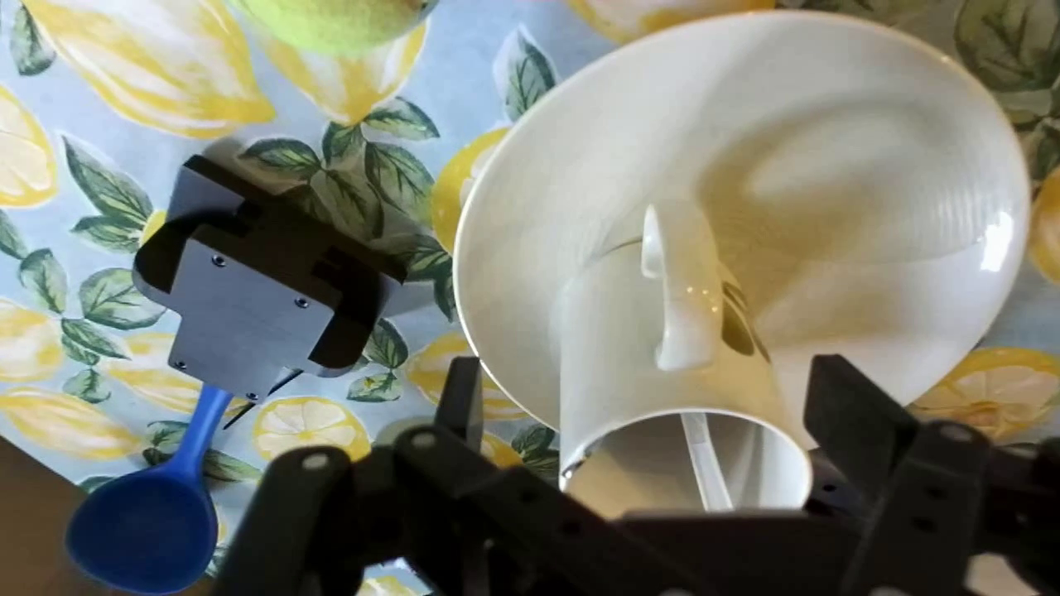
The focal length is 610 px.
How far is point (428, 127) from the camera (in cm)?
24.5
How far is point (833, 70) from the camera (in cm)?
19.9
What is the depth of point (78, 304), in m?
0.327
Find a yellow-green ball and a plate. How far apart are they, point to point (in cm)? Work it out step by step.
Yellow-green ball: at (325, 26), depth ≈ 16.1 cm
Plate: at (797, 117), depth ≈ 21.7 cm
Gap in the image plane ≈ 14.9 cm
Depth gap = 21.7 − 16.1 = 5.6 cm
Total distance = √(gap in the image plane² + depth gap²) = √(14.9² + 5.6²) = 15.9 cm
